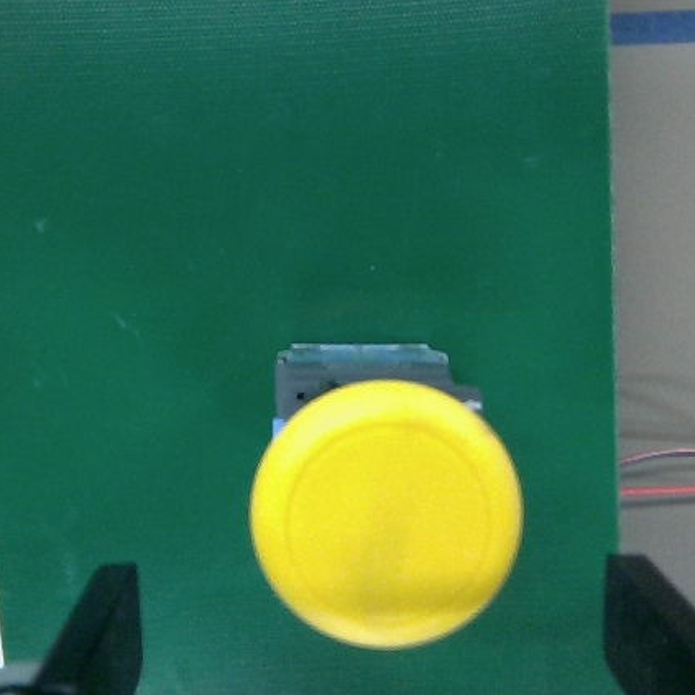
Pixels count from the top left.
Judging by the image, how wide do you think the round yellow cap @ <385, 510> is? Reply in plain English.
The width of the round yellow cap @ <385, 510> is 4.8 cm.
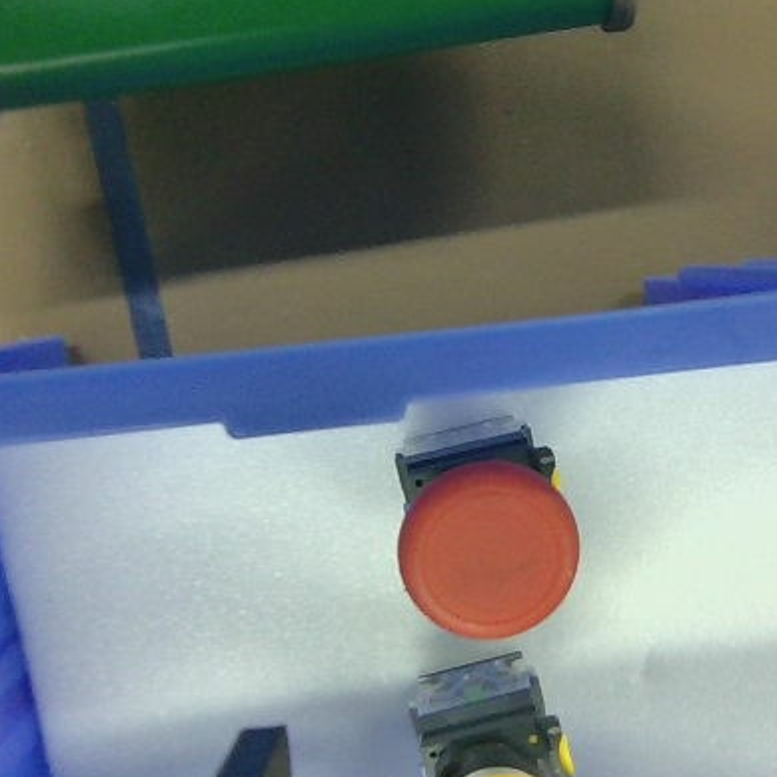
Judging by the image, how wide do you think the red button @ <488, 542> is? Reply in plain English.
The width of the red button @ <488, 542> is 3.7 cm.
